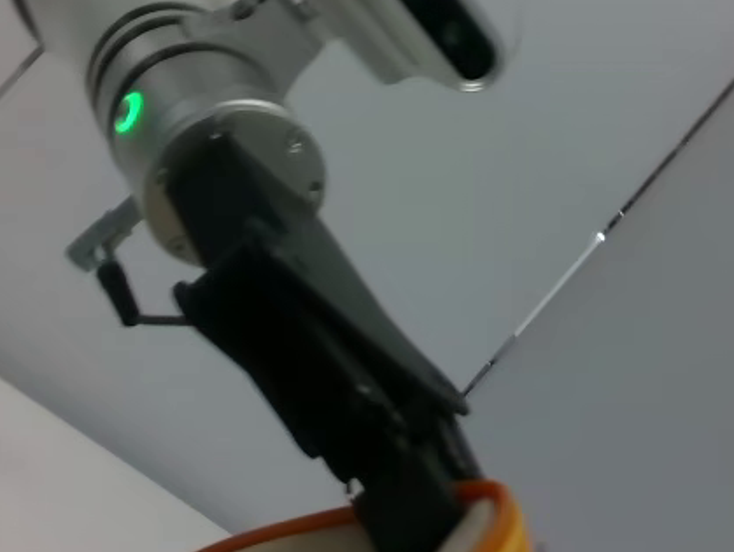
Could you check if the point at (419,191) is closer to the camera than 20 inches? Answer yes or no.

No.

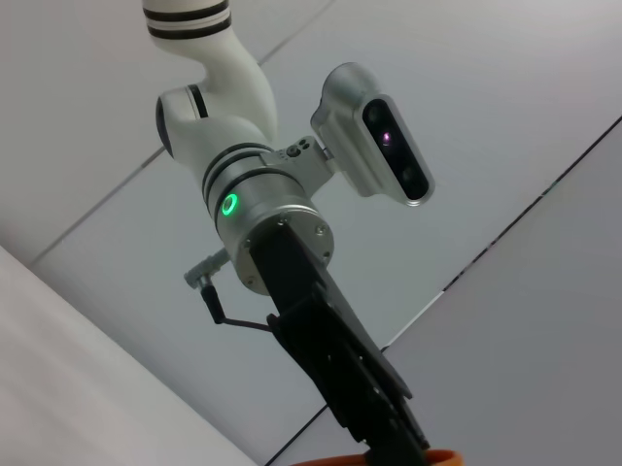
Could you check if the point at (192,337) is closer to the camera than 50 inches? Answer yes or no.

Yes.

